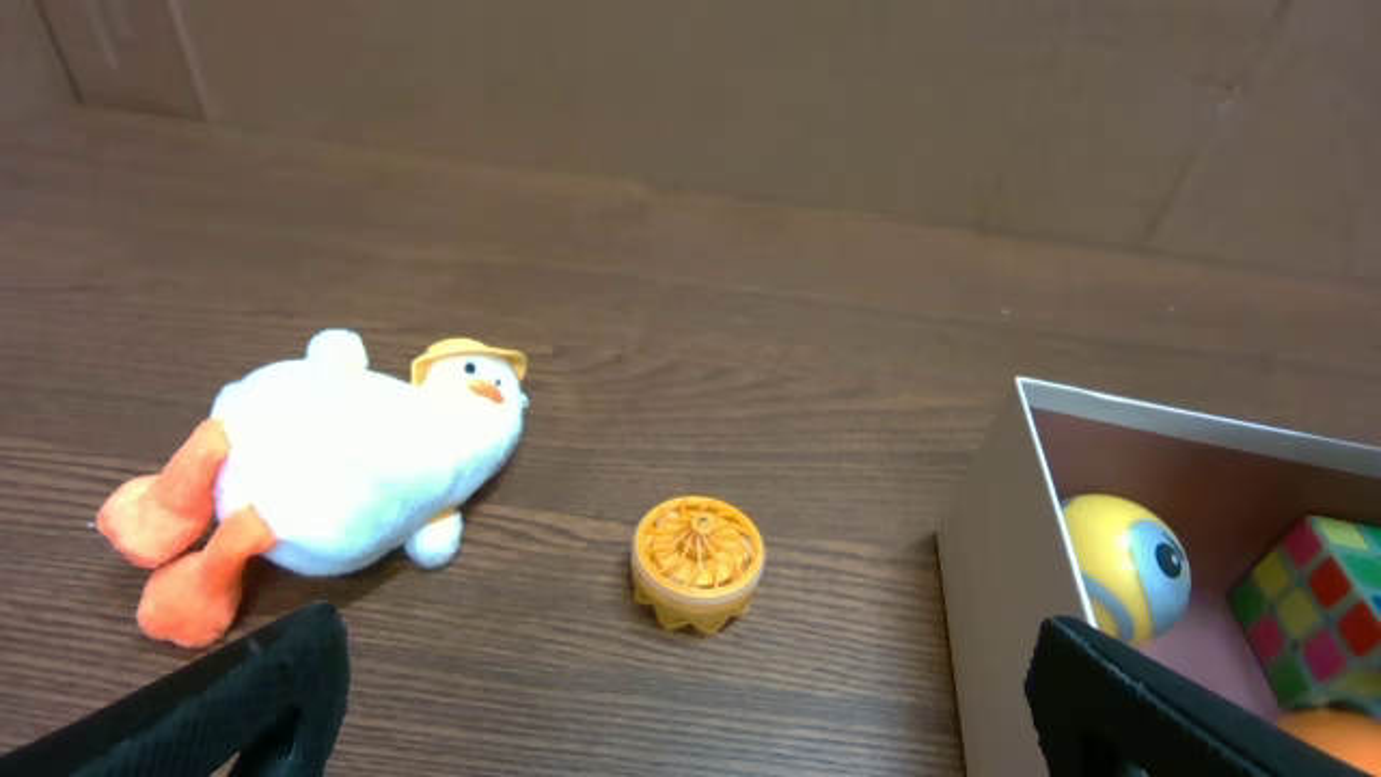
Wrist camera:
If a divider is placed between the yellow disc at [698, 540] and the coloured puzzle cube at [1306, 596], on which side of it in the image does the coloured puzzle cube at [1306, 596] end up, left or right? right
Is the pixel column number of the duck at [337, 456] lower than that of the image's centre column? yes
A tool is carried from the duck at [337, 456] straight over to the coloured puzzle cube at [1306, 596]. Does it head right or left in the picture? right
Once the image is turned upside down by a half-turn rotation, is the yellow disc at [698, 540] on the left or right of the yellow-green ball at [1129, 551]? right
